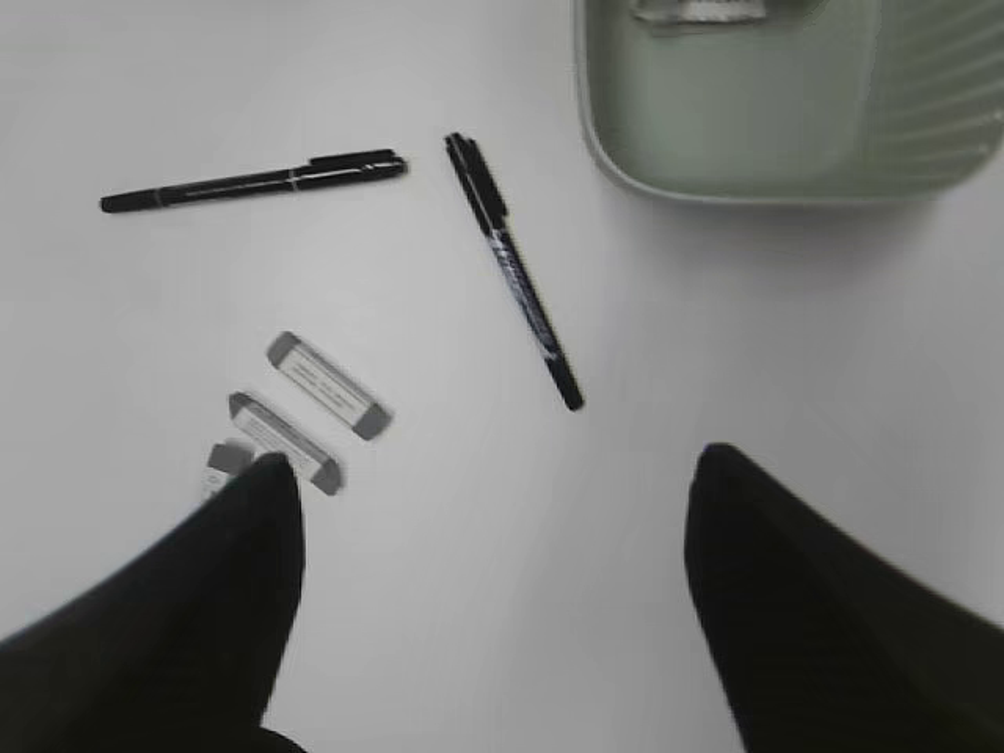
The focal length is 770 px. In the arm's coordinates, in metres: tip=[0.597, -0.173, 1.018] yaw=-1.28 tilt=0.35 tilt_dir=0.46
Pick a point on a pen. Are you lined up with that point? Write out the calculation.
Pen: pixel (490, 207)
Spot straight below the gripper: (520, 358)
Gap right in the image ~ -0.014 m
Gap up in the image ~ 0.070 m
Image right, in the arm's axes = (cos(yaw), sin(yaw)) = (cos(-1.28), sin(-1.28)) = (0.287, -0.958)
Image up, in the arm's axes = (-sin(yaw), cos(yaw)) = (0.958, 0.287)
Move = gap right * image right + gap up * image up = -0.014 * (0.287, -0.958) + 0.070 * (0.958, 0.287) = (0.063, 0.034) m
Goal = tip + move = (0.597, -0.173) + (0.063, 0.034) = (0.660, -0.139) m
Length of the move = sqrt(0.063**2 + 0.034**2) = 0.072 m
Lined up (within 0.02 m)? 0.072 >= 0.02, so no
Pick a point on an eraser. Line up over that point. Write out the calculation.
Eraser: pixel (308, 369)
Spot straight below the gripper: (520, 358)
Gap right in the image ~ -0.098 m
Gap up in the image ~ -0.003 m
Image right, in the arm's axes = (cos(yaw), sin(yaw)) = (cos(-1.28), sin(-1.28)) = (0.287, -0.958)
Image up, in the arm's axes = (-sin(yaw), cos(yaw)) = (0.958, 0.287)
Move = gap right * image right + gap up * image up = -0.098 * (0.287, -0.958) + (-0.003) * (0.958, 0.287) = (-0.031, 0.093) m
Goal = tip + move = (0.597, -0.173) + (-0.031, 0.093) = (0.566, -0.080) m
Length of the move = sqrt((-0.031)**2 + 0.093**2) = 0.098 m
Lined up before the move (within 0.02 m)? 0.098 >= 0.02, so no
